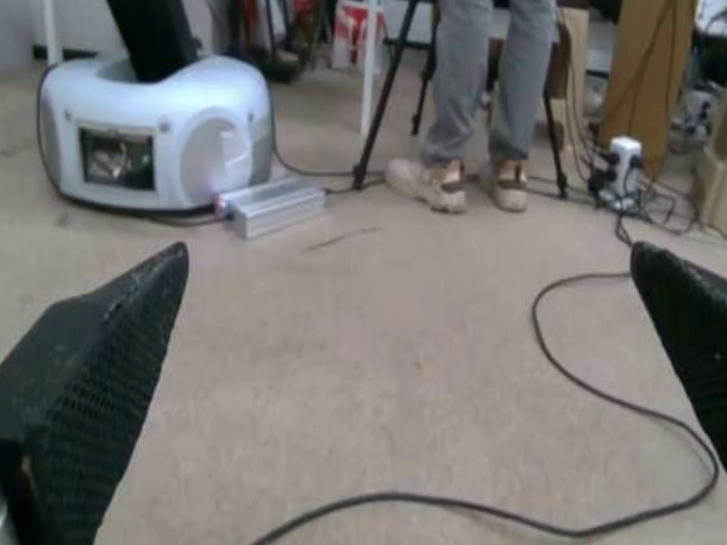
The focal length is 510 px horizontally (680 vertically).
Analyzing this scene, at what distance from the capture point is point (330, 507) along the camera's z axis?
62.8 centimetres

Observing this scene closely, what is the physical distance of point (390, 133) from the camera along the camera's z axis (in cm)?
184.2

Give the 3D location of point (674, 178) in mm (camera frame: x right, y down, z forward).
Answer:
(1142, -260, 1845)

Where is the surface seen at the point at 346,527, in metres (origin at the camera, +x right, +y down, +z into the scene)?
(-0.020, 0.225, 0.611)

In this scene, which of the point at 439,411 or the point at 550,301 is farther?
the point at 550,301

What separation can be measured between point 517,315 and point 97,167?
0.896m

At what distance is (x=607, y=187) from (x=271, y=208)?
1.051 meters

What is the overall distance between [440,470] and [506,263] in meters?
0.570

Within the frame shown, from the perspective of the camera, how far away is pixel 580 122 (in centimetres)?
195.6

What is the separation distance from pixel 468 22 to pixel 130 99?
0.766m

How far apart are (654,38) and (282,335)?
168.0cm

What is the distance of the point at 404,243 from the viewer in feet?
3.928

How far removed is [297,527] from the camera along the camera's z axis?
1.978ft

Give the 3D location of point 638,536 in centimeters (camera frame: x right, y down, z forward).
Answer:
(34.3, 24.6, 64.4)

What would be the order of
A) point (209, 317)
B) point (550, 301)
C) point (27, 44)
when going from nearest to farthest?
point (209, 317)
point (550, 301)
point (27, 44)

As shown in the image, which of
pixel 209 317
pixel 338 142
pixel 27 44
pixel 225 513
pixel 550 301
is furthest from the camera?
pixel 27 44

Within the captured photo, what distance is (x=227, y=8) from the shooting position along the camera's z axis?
2.032m

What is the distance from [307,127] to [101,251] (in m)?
0.917

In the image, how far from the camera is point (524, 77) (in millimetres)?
1301

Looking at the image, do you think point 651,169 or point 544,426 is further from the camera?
point 651,169

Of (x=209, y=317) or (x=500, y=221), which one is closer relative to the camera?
(x=209, y=317)

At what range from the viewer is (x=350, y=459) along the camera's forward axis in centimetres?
69.0

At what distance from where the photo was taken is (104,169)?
1064 millimetres
